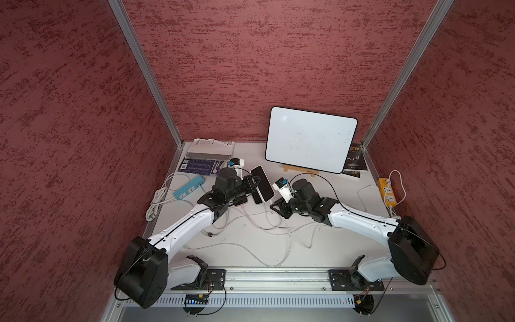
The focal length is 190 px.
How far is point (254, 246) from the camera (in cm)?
83.8
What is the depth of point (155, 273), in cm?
40.2
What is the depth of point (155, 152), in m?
1.003
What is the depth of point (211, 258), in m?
0.816
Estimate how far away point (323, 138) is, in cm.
96.6
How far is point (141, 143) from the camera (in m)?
0.890
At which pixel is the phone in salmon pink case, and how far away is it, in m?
(240, 201), 0.958 m
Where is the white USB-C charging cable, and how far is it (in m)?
(288, 255), 0.799 m
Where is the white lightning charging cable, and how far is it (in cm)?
(312, 241), 85.7 cm
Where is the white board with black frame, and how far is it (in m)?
(323, 142), 0.969 m
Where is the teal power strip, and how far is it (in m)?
(179, 194), 0.951 m
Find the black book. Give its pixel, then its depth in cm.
(355, 164), 109.1 cm
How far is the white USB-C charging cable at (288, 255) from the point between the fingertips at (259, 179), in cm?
33.3
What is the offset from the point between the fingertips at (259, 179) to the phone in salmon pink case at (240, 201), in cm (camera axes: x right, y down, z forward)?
-9.7, 12.2, 13.8
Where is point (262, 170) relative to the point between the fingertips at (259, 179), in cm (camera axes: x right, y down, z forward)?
1.5, -3.6, 2.4
